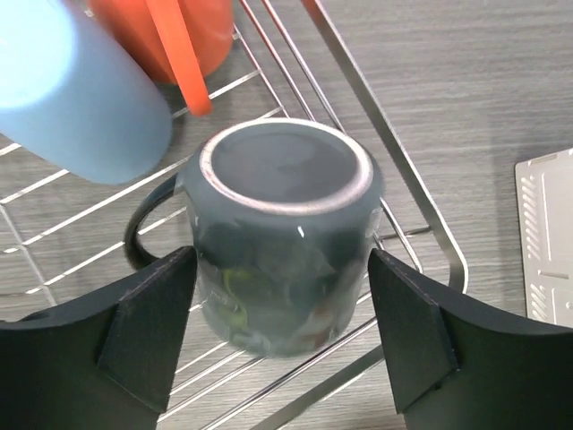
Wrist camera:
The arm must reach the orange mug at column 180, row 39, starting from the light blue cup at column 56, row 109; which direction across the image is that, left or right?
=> right
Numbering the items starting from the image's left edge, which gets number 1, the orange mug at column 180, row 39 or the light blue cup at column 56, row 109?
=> the light blue cup
